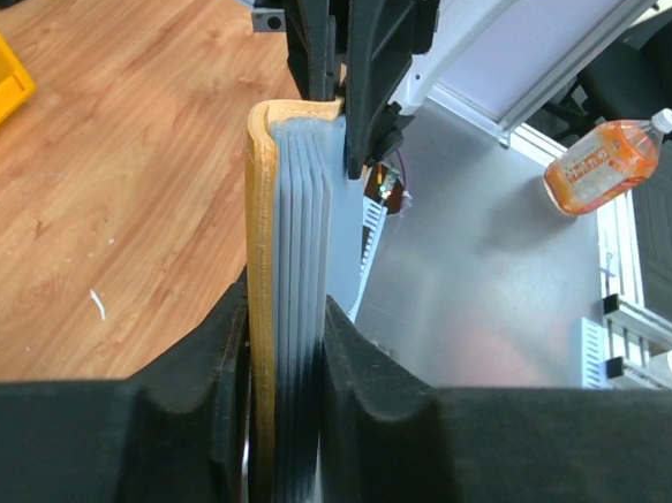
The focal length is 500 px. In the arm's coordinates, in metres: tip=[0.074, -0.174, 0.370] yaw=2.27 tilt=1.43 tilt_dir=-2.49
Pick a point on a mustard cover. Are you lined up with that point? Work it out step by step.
Mustard cover: pixel (258, 203)
Going straight down, the gripper lands at: (151, 451)
Gap right in the image ≈ -0.024 m, after correcting for the viewing angle (in raw pixels, the point is right of the landing spot)
Gap up in the image ≈ -0.007 m, after correcting for the viewing angle (in raw pixels, the point is above the landing spot)
Image right, in the arm's axes = (cos(yaw), sin(yaw)) = (cos(2.27), sin(2.27)) = (-0.644, 0.765)
Image up, in the arm's axes = (-sin(yaw), cos(yaw)) = (-0.765, -0.644)
Move = gap right * image right + gap up * image up = -0.024 * (-0.644, 0.765) + (-0.007) * (-0.765, -0.644) = (0.021, -0.014) m
Target = tip + move = (0.074, -0.174) + (0.021, -0.014) = (0.095, -0.188) m
Length of the move = sqrt(0.021^2 + (-0.014)^2) = 0.025 m
Lined up (within 0.02 m)? 0.025 >= 0.02, so no
